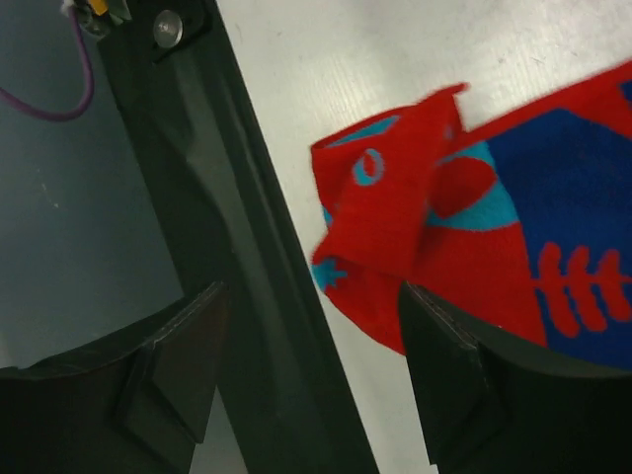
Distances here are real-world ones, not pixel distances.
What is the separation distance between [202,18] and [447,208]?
243 mm

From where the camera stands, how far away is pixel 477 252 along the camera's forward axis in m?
0.26

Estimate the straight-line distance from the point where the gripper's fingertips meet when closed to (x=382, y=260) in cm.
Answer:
11.9

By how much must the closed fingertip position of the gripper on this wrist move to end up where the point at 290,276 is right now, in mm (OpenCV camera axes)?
(-16, 15, 172)

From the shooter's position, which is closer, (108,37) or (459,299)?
(459,299)

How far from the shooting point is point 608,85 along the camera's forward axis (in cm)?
21.5

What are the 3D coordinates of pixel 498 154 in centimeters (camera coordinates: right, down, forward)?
(11.6, -5.1, 24.4)

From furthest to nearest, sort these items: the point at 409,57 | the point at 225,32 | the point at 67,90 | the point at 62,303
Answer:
the point at 67,90 → the point at 62,303 → the point at 225,32 → the point at 409,57

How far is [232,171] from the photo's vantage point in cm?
32.7

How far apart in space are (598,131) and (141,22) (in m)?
0.36

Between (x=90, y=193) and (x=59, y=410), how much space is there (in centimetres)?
38.8

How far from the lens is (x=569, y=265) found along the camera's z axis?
0.23 metres

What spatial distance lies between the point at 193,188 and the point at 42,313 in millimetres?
166

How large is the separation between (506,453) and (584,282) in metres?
0.21

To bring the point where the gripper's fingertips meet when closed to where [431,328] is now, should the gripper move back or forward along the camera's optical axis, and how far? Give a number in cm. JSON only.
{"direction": "back", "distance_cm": 4.5}

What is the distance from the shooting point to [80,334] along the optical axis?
13.69 inches

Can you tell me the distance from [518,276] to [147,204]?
1.058 ft

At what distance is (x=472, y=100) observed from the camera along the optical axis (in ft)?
0.82

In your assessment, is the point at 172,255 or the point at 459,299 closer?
the point at 459,299

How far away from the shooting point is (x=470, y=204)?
0.26 m

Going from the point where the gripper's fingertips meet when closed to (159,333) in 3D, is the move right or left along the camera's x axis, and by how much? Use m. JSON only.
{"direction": "left", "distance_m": 0.033}

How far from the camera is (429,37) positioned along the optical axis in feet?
0.83

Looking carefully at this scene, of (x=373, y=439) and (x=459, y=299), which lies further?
(x=373, y=439)

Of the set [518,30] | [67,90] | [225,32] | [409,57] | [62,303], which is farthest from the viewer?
[67,90]

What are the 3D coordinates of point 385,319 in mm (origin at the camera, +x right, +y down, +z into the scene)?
(52, 60, 280)

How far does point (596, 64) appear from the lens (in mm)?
220

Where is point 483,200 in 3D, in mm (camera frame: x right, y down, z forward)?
(110, -22, 251)
